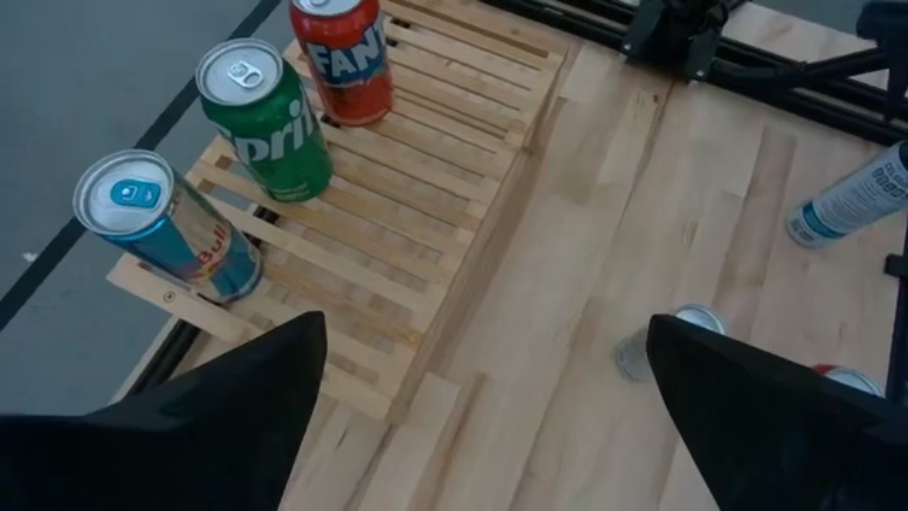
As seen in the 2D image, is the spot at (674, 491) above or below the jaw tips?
below

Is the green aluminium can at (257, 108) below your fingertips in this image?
no

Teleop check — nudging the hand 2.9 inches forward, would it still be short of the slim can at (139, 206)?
yes

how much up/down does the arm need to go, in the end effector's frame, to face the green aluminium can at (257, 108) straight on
1.9 inches up

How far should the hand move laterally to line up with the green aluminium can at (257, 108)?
5.3 inches to the left

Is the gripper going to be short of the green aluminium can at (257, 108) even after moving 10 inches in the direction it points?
no

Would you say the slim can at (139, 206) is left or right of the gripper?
left

